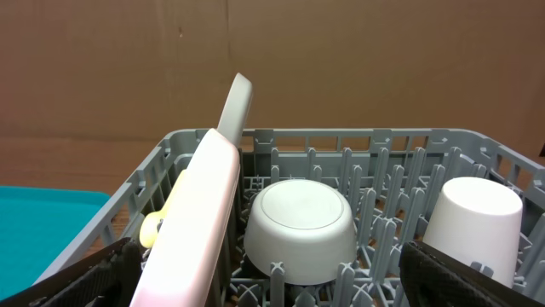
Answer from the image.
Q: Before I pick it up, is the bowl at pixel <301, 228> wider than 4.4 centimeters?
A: yes
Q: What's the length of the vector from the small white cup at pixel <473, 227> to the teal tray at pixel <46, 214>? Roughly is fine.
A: about 53 centimeters
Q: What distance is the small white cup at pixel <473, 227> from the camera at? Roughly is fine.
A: about 23 centimeters
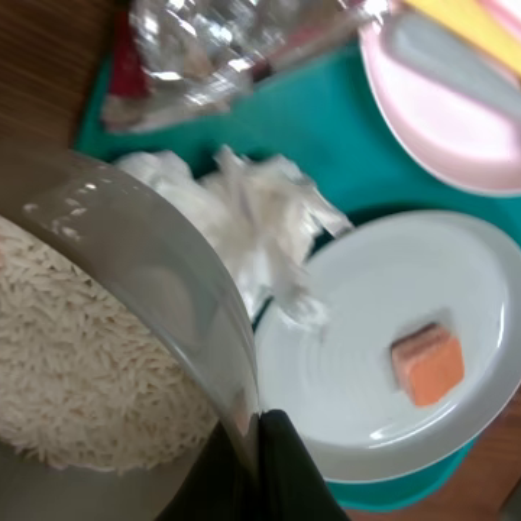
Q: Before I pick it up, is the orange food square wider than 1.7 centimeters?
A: yes
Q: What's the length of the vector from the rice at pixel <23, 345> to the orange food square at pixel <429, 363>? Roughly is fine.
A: about 23 centimeters
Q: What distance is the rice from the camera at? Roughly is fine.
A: about 11 centimeters
